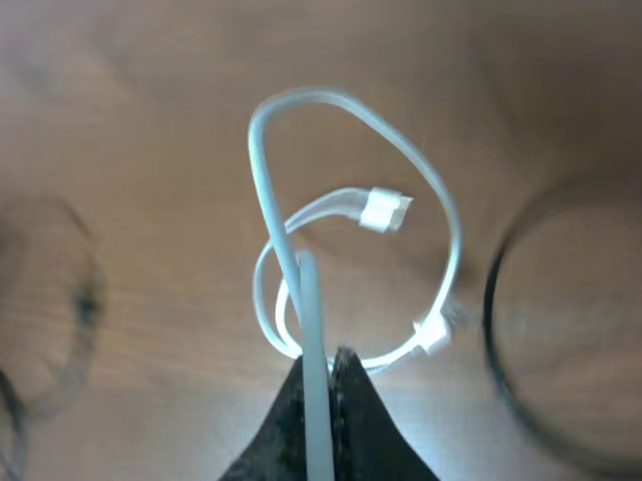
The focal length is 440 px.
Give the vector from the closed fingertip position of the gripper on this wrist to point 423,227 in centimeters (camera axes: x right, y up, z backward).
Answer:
(6.1, 4.2, -15.9)

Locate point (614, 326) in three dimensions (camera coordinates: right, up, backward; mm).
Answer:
(150, -44, -221)

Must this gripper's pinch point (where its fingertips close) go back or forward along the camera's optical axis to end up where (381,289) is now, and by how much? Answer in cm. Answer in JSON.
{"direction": "forward", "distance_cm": 16.3}

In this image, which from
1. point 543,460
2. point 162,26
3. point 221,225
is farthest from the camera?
point 162,26

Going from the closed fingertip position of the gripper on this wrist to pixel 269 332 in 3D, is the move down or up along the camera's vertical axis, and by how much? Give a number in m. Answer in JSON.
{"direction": "down", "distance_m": 0.024}

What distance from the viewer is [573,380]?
0.225 metres

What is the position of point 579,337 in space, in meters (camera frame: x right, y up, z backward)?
(0.134, -0.050, -0.226)

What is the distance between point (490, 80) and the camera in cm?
24.9

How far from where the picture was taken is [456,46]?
0.839ft

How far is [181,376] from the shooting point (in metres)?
0.293

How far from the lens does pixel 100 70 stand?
33.4 cm

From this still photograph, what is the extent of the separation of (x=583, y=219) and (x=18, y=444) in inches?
16.60

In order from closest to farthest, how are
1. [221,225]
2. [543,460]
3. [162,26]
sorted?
[543,460] < [221,225] < [162,26]

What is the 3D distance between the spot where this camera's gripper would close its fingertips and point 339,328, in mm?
170

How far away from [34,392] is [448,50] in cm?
38.2

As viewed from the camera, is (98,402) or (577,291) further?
(98,402)

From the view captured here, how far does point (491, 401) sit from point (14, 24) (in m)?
0.469

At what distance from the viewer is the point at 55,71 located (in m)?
0.348

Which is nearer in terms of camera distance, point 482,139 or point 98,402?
point 482,139

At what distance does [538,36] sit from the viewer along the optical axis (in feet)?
0.798

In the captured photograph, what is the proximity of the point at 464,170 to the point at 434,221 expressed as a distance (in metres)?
0.034

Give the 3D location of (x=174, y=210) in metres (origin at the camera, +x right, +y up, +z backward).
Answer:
(-0.103, 0.021, -0.304)

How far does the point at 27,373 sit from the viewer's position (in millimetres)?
333

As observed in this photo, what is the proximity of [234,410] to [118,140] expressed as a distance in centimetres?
21.4

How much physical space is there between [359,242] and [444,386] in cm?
9.5

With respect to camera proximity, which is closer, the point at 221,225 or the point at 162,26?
the point at 221,225

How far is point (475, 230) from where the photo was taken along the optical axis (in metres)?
0.245
